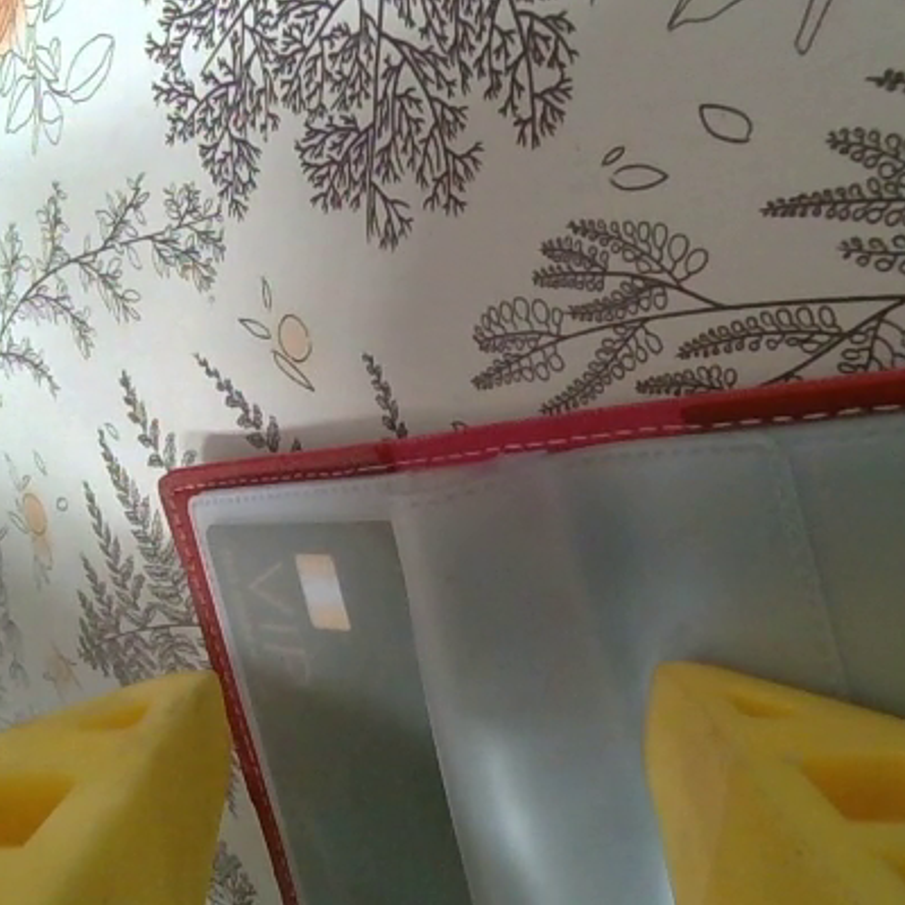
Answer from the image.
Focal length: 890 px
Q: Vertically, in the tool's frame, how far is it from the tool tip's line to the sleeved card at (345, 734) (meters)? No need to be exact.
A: 0.03 down
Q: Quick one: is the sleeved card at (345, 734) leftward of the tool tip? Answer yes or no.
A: yes
